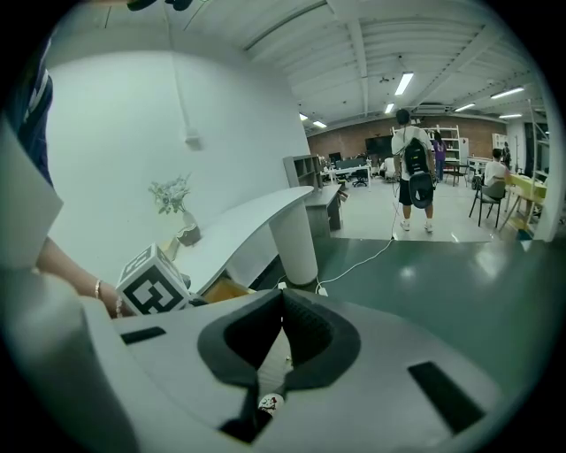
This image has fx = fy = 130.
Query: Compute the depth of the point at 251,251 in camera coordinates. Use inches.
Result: It's 46.2 in away.
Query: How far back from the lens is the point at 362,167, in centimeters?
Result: It's 323.7 cm away.
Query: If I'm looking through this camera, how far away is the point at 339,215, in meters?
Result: It's 2.059 m away.
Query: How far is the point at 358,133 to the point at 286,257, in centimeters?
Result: 592.0 cm
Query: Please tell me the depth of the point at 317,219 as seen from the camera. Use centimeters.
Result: I'd say 160.0 cm.
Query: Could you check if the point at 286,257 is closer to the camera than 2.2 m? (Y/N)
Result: Y
